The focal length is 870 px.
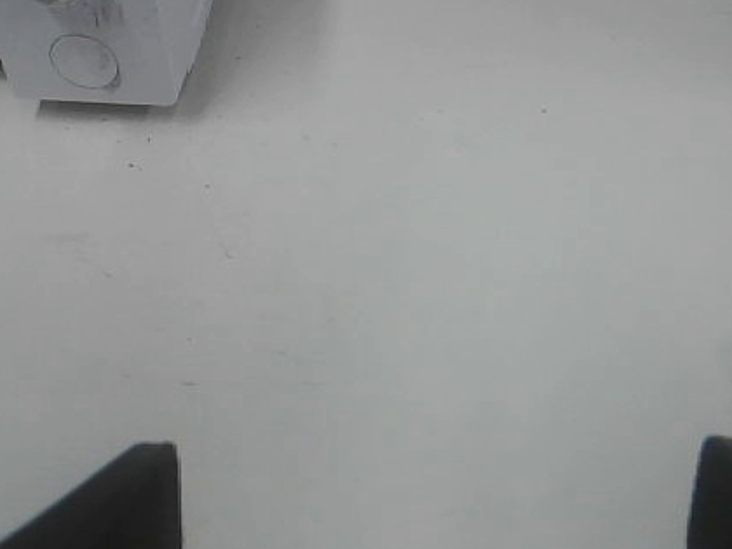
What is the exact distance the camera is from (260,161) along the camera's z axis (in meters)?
0.516

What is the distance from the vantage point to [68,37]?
488 mm

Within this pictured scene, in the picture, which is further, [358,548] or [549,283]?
[549,283]

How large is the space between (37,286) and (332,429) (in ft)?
0.561

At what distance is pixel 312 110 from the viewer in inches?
21.48

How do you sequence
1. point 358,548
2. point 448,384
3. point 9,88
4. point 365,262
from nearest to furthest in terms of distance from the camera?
1. point 358,548
2. point 448,384
3. point 365,262
4. point 9,88

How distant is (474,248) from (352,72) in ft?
0.559

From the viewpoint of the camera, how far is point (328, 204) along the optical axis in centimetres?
49.1

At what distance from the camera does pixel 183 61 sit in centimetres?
52.6

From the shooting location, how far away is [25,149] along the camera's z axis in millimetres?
519

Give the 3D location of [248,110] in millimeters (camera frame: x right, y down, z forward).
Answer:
(-72, -101, 545)

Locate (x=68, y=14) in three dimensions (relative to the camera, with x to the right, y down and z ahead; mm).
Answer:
(-156, -137, 477)

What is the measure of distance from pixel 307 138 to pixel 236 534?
25.0 centimetres

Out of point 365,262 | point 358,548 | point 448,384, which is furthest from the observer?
point 365,262

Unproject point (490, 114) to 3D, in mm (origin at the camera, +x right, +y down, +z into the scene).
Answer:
(79, -101, 546)

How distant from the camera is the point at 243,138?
0.528m

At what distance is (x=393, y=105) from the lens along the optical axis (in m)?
0.550

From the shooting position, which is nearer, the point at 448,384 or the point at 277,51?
the point at 448,384

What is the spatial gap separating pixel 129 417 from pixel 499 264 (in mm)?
199

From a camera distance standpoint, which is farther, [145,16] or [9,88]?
[9,88]

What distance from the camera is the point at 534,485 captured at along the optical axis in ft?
1.236

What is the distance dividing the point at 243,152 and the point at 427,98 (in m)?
0.124

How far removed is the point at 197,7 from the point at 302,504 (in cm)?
32.6
